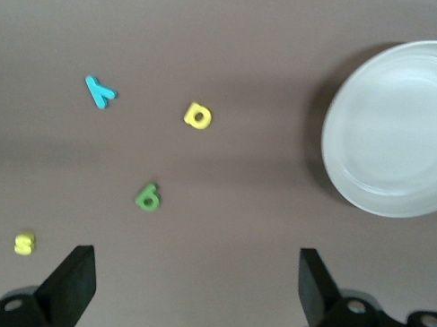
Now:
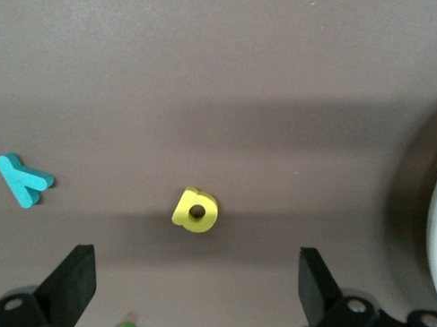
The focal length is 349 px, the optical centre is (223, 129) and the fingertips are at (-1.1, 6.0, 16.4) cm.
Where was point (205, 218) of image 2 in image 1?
[204, 121]
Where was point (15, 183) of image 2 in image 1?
[96, 93]
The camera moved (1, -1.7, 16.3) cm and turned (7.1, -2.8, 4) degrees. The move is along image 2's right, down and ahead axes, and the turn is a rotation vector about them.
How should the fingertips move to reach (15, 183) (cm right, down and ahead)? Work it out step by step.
Match in image 1: (96, 93)
Lens distortion: small
Without the rotation = (96, 93) rotated by (-7.1, 2.8, -4) degrees = (115, 145)
Parallax in x = 115 - 15 = 100 px
Pixels from centre = 115 - 223 = -108 px
Depth = (focal length * move right - pixels from centre * move ahead) / parallax = (349 * 1 - (-108) * 16.3) / 100 = (349 - (-1760.4)) / 100 = 2109.4 / 100 = 21.1 cm
Right of the camera = (x - centre x) * depth / focal length = (15 - 223) * 21.1 / 349 = -12.6 cm
Down from the camera = (y - centre y) * depth / focal length = (183 - 129) * 21.1 / 349 = 3.3 cm
Offset = (right, down, depth) - fingertips = (-12.6, 3.3, 21.1) - (-1.1, 6.0, 16.4) = (-11.5, -2.7, 4.7) cm
Between the fingers? no
